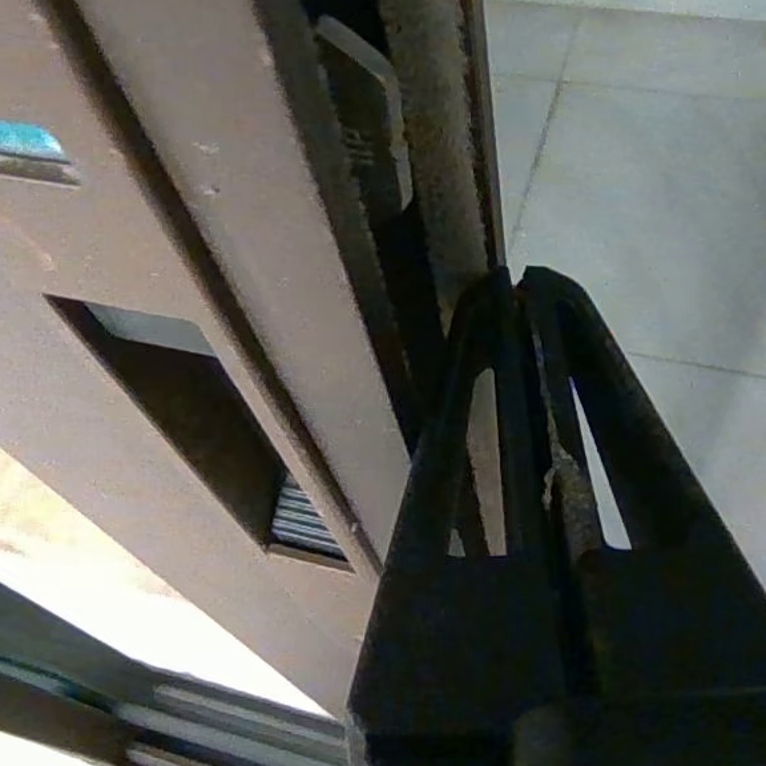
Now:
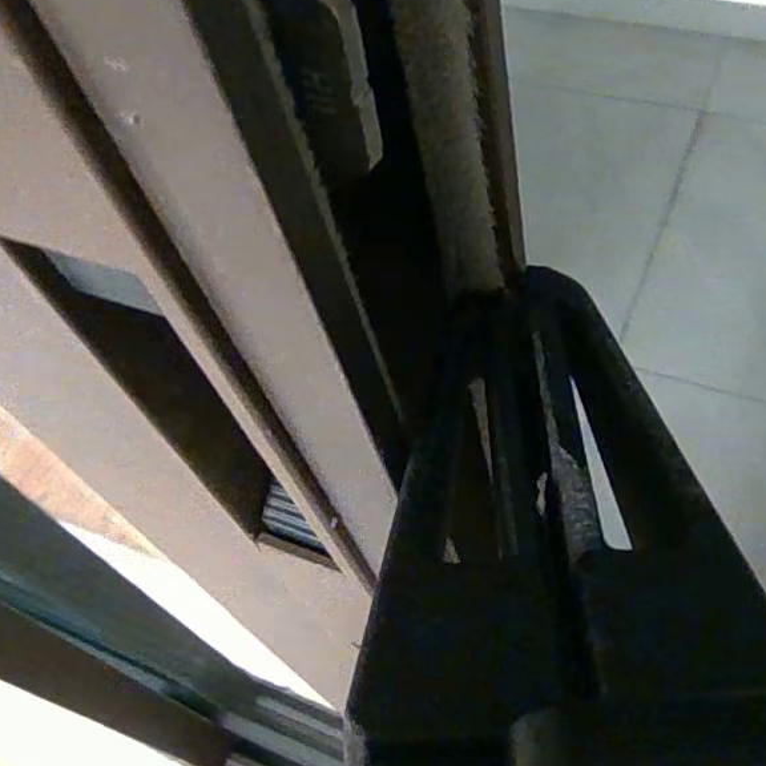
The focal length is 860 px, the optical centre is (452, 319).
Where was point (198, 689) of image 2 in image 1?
[91, 684]
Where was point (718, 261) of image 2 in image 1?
[582, 223]
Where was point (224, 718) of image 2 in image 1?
[121, 710]
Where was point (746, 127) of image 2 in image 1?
[602, 93]
